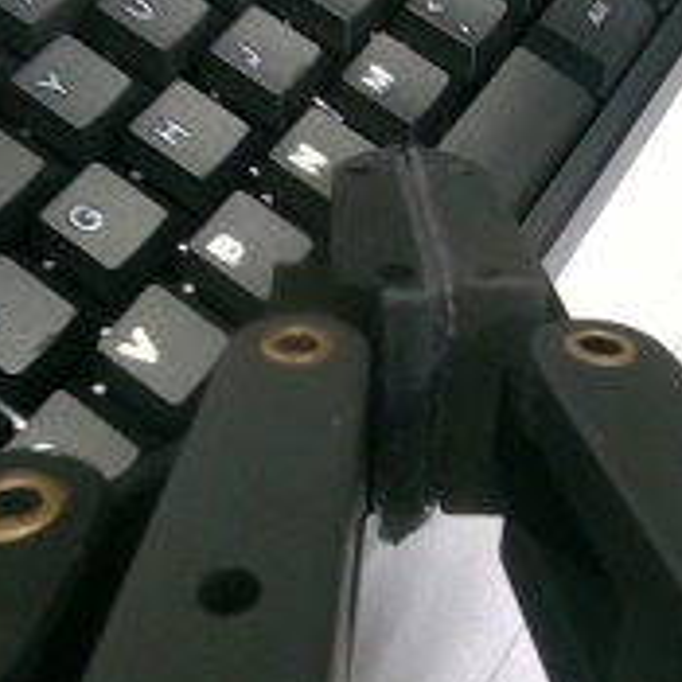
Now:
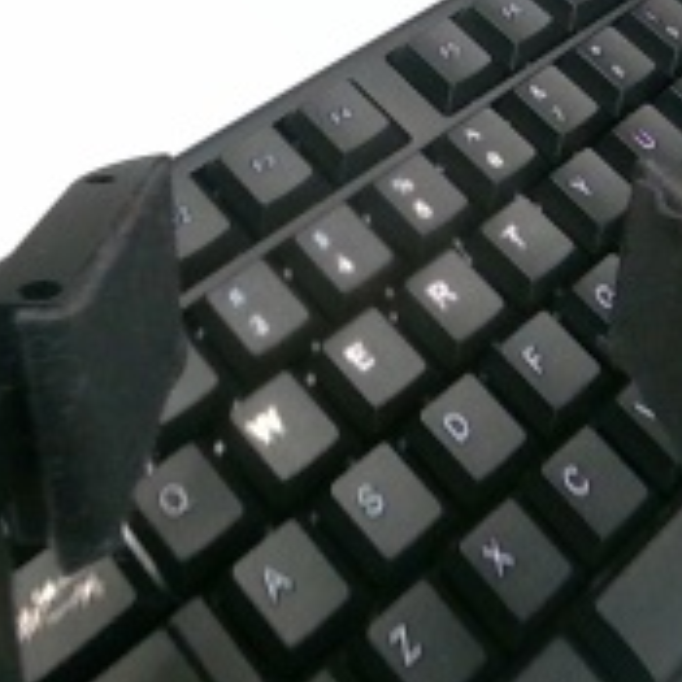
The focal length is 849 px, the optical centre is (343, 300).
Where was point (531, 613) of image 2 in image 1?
out of view
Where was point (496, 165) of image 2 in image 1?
out of view
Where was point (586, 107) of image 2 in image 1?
out of view
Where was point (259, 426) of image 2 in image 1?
out of view
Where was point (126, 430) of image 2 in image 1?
on the gripper
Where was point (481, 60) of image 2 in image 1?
out of view
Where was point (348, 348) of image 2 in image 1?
out of view
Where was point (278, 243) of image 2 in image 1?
out of view
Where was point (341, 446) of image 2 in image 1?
out of view
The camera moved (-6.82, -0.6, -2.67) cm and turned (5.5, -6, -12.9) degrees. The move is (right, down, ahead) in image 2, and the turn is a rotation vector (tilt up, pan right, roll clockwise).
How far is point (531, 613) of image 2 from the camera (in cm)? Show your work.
Match in image 1: out of view, so can't triangulate
Depth ≈ 12.5 cm
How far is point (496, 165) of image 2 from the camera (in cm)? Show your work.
Match in image 1: out of view, so can't triangulate
Depth ≈ 16.0 cm
